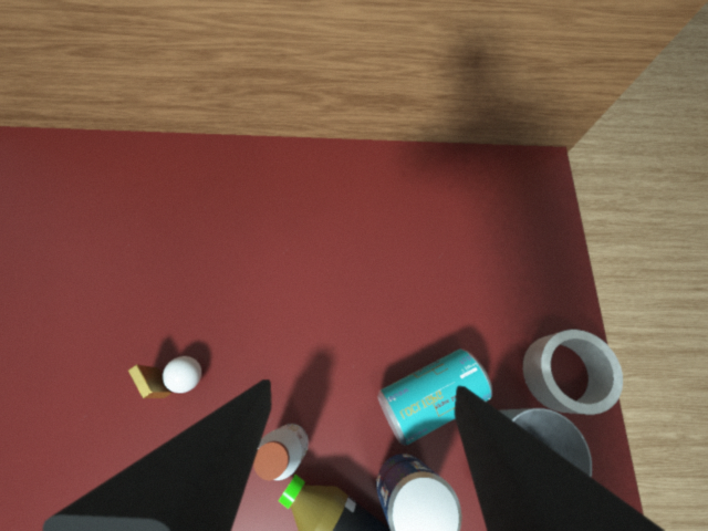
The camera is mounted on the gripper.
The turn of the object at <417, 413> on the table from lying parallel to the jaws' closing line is 28°.
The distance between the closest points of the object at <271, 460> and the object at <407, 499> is 9 cm.
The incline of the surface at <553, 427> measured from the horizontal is 87°.
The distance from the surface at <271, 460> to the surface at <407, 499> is 13 cm.
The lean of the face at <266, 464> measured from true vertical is 90°.
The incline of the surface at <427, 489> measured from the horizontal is 0°.
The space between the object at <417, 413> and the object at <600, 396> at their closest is 6 cm.
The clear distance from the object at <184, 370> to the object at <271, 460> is 11 cm.
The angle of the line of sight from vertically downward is 20°.
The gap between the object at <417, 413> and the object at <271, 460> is 10 cm.
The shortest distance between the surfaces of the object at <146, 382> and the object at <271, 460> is 14 cm.
